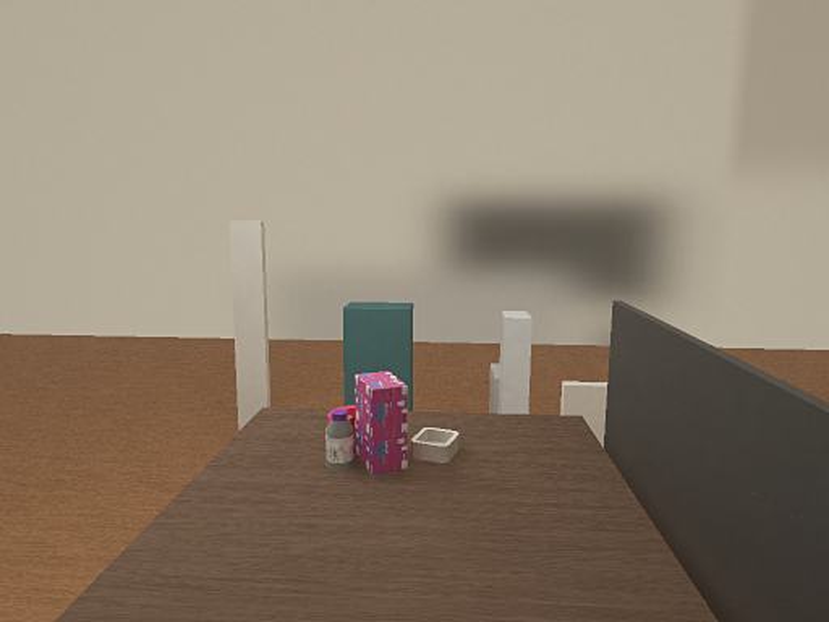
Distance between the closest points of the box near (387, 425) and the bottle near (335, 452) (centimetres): 1.8
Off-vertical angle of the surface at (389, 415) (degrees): 0
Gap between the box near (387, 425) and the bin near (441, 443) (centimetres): 2.8
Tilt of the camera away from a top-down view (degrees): 81
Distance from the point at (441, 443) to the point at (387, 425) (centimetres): 17.9
